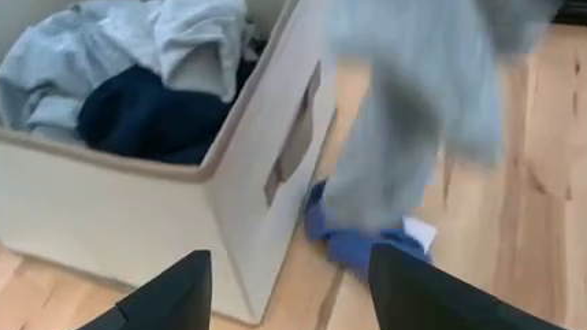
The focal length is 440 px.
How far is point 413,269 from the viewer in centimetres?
9.2

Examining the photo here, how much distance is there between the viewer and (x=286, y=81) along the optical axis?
33.5 cm

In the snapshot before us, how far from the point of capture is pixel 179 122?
339 mm

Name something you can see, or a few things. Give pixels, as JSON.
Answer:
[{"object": "light grey garment", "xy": [412, 67]}]

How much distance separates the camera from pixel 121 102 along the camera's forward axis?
33.9 cm

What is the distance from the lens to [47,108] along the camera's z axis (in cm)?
34.1

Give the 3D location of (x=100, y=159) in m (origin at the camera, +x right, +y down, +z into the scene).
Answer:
(-0.104, -0.003, 0.232)

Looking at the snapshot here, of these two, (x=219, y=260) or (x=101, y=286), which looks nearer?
(x=219, y=260)

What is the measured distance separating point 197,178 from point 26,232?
0.26 meters

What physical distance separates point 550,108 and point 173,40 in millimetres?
440

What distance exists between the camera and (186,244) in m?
0.28

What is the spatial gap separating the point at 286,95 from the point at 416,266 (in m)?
0.26

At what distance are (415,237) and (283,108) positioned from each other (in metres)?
0.19

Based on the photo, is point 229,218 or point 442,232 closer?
point 229,218

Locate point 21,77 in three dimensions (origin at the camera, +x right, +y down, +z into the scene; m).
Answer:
(-0.219, -0.071, 0.341)

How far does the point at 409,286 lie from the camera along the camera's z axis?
8.5 centimetres

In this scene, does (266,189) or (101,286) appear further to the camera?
(101,286)

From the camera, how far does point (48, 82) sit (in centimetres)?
34.9
